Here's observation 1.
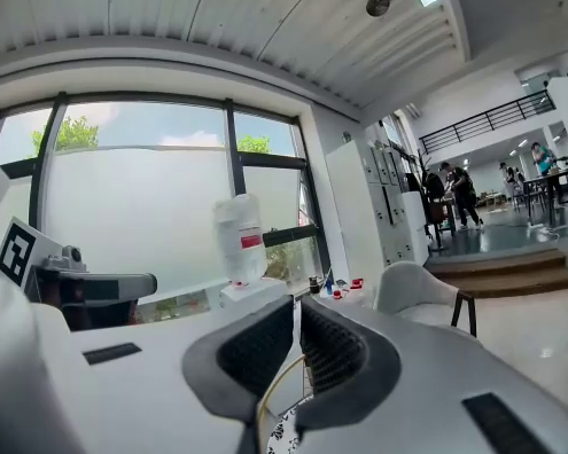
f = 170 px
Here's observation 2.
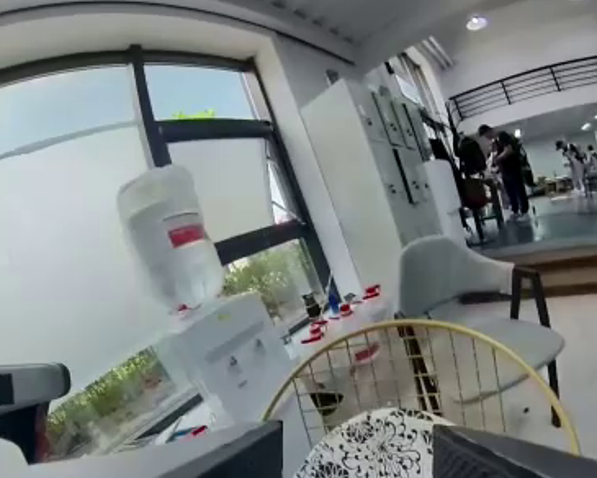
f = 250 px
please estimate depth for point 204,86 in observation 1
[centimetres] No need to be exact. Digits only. 125
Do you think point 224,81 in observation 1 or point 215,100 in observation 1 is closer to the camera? point 224,81 in observation 1
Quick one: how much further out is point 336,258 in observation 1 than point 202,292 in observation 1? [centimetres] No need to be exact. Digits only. 50
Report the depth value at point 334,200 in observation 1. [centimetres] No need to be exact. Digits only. 175
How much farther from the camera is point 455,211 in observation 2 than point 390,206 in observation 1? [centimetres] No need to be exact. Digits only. 49
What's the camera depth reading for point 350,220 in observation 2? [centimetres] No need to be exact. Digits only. 166
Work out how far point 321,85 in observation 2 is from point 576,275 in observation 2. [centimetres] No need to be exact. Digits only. 250
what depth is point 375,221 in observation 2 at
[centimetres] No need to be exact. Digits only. 153
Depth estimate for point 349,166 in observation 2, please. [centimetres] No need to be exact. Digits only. 158
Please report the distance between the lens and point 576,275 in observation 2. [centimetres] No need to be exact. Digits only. 109
